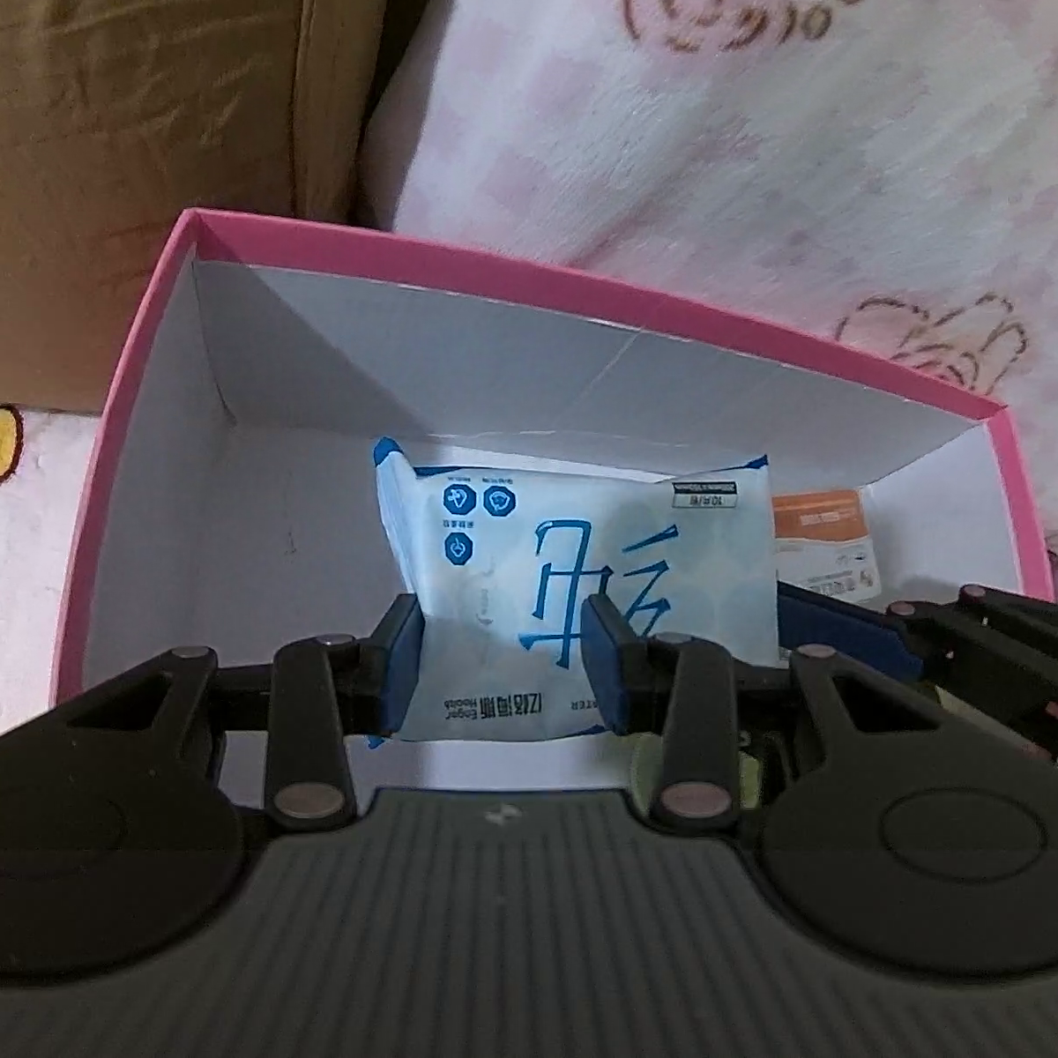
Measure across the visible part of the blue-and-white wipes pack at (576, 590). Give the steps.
Real size ~ 6.3 cm
Endpoints: (574, 472), (580, 733)
Apparent size = sqrt((580 - 574)**2 + (733 - 472)**2) = 261 px
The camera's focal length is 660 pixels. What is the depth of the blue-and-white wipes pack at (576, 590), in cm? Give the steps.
Depth = focal length * real size / apparent size = 660 * 6.3 / 261 = 15.9 cm
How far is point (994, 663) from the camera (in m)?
0.125
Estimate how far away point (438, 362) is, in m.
0.191
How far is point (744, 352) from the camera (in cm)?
18.0
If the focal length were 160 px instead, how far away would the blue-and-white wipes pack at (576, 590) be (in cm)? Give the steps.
Depth = focal length * real size / apparent size = 160 * 6.3 / 261 = 3.9 cm
